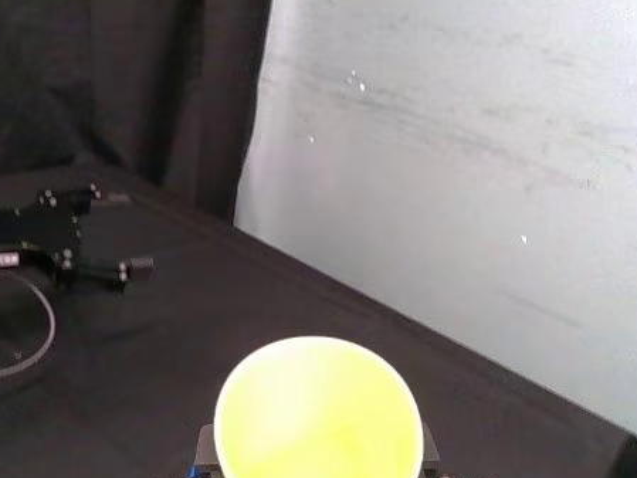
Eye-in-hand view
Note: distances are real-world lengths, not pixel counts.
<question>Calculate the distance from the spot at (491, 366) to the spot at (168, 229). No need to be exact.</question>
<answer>Around 435 millimeters, point to point.</answer>
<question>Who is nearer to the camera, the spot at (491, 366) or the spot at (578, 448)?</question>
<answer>The spot at (578, 448) is nearer.</answer>
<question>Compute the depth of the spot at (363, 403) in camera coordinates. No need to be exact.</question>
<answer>Estimated at 171 millimeters.</answer>
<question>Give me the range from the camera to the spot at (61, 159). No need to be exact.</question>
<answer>The camera is 891 millimeters from the spot at (61, 159).</answer>
